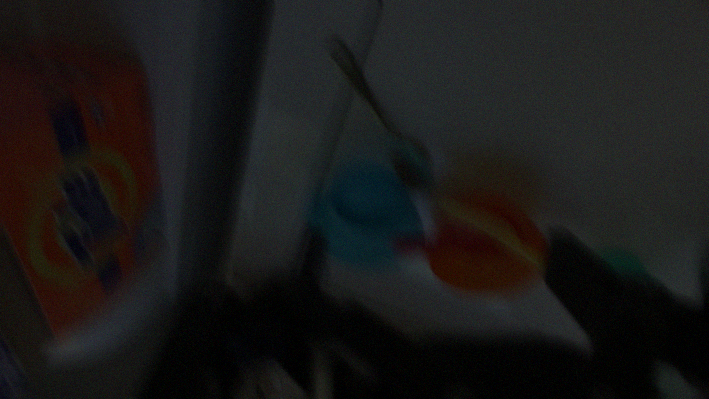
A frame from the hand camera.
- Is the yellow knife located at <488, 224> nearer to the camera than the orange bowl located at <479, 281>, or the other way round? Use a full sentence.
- Of the orange bowl located at <479, 281> and the yellow knife located at <488, 224>, the camera is closer to the yellow knife.
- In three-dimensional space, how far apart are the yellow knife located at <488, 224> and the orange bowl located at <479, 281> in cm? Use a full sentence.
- Between the yellow knife located at <488, 224> and the orange bowl located at <479, 281>, the distance is 10.1 centimeters.
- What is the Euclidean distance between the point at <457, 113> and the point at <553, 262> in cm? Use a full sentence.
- The point at <553, 262> lies at a distance from the point at <457, 113> of about 24.6 centimeters.
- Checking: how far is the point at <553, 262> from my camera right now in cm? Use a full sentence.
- The z-distance from the camera to the point at <553, 262> is 15.2 centimeters.
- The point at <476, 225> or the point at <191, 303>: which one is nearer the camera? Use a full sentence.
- Of the point at <476, 225> and the point at <191, 303>, the one in front from the camera's view is the point at <191, 303>.
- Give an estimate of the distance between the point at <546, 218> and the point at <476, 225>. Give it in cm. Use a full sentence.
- The Euclidean distance from the point at <546, 218> to the point at <476, 225> measures 10.4 centimeters.
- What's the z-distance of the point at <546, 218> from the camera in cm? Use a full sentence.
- The range from the camera to the point at <546, 218> is 43.2 centimeters.
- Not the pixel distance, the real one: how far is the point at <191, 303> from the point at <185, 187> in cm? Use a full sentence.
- The estimated distance from the point at <185, 187> to the point at <191, 303> is 43.8 centimeters.
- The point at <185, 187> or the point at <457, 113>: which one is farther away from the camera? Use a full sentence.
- Comparing the point at <185, 187> with the point at <457, 113>, the object at greater depth is the point at <185, 187>.
